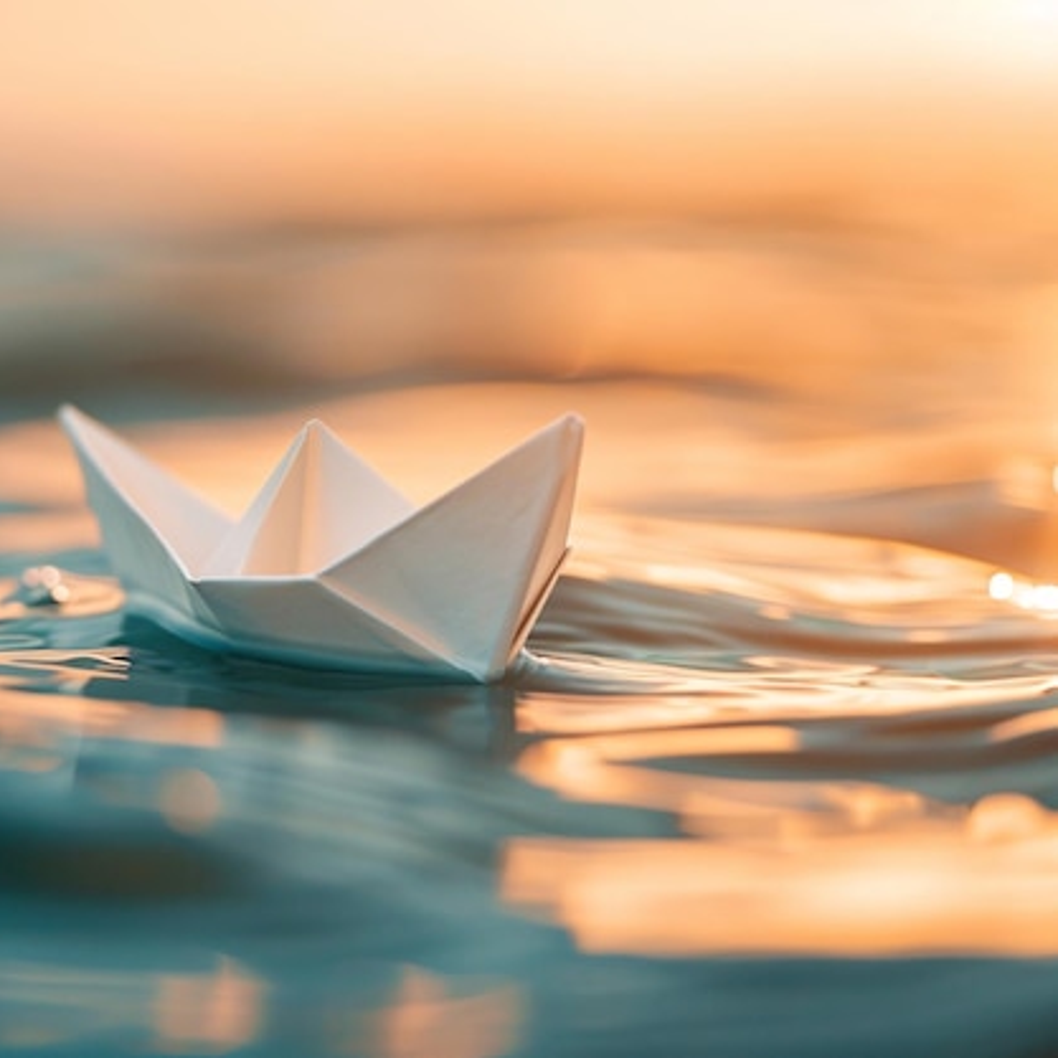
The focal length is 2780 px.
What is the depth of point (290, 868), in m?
0.64
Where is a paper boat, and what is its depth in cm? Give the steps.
Pixel: (341, 554)
Edges: (102, 534), (559, 564)
Span in the image = √((559 - 102)² + (564 - 534)²) = 458 px
Real span ≈ 12.0 cm
Distance = focal length × real span / span in the image = 2780 × 12.0 / 458 = 72.8 cm
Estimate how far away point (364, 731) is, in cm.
70.6
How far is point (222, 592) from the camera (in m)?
0.73
